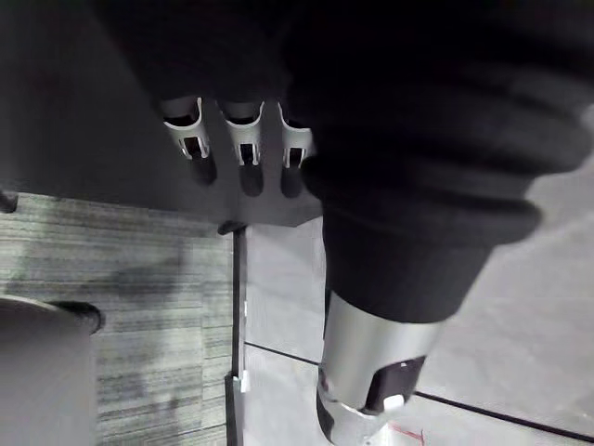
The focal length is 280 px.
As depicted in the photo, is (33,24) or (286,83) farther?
(33,24)

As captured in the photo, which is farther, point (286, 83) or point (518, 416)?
point (518, 416)

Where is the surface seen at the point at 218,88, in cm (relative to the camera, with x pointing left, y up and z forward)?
(2.2, 3.7, 7.2)

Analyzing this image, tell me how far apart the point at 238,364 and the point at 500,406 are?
1.761ft

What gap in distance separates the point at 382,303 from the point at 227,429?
2.334ft

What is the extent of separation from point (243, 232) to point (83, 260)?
0.315 metres

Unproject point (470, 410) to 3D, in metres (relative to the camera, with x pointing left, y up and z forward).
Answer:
(-0.146, -0.158, 0.244)

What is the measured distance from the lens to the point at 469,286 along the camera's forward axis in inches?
2.60

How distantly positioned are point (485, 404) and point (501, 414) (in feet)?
0.041

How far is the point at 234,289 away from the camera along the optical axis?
0.657 meters

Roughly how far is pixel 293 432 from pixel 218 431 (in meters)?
0.229

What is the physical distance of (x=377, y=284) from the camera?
6.2 cm

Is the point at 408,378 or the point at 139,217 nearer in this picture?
the point at 408,378

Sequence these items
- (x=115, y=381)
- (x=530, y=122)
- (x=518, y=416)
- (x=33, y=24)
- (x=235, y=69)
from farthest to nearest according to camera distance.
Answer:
(x=115, y=381)
(x=518, y=416)
(x=33, y=24)
(x=235, y=69)
(x=530, y=122)

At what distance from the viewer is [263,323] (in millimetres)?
607

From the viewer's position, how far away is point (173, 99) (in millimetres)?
79

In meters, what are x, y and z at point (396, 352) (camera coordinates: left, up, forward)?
(-0.022, -0.029, 0.066)

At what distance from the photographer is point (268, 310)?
1.940 feet

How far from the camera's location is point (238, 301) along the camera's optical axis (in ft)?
2.154

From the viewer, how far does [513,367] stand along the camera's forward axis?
0.219 metres

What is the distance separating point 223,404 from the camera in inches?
23.98

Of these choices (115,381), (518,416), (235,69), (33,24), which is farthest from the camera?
(115,381)

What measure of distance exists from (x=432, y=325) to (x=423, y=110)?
4.9cm
